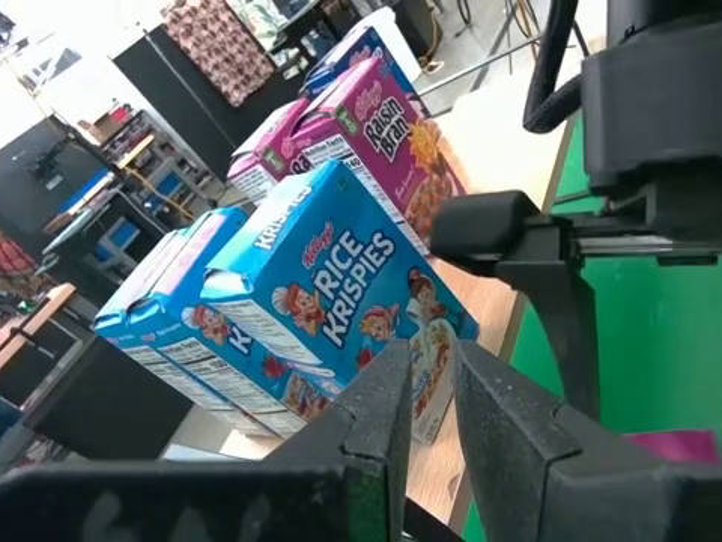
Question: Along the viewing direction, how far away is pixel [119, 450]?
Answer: The depth is 240 cm.

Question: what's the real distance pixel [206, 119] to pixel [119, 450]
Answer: About 390 cm, straight-line.

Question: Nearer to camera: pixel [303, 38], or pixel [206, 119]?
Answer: That would be pixel [303, 38].

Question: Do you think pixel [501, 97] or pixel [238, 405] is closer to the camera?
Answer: The nearer one is pixel [238, 405].

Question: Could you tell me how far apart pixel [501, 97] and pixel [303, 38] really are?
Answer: Estimated: 449 cm.

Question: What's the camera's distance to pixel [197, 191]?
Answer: I'd say 533 cm.

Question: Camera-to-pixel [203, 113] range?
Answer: The camera is 533 cm from pixel [203, 113].

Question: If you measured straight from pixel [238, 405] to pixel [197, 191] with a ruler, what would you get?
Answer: Approximately 540 cm.

